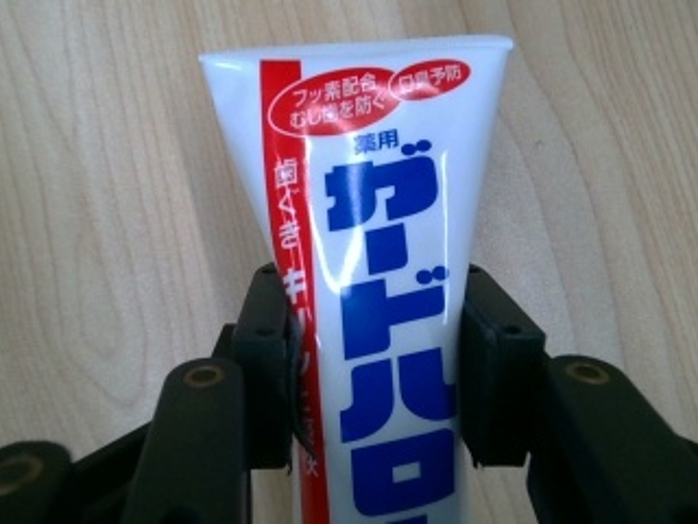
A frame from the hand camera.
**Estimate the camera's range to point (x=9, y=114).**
Approximately 115 millimetres

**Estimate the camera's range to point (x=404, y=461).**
Approximately 77 millimetres

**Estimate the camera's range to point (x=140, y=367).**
Approximately 117 millimetres

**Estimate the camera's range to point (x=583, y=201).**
Approximately 131 millimetres

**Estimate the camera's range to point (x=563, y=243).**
Approximately 130 millimetres

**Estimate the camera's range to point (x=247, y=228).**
Approximately 121 millimetres

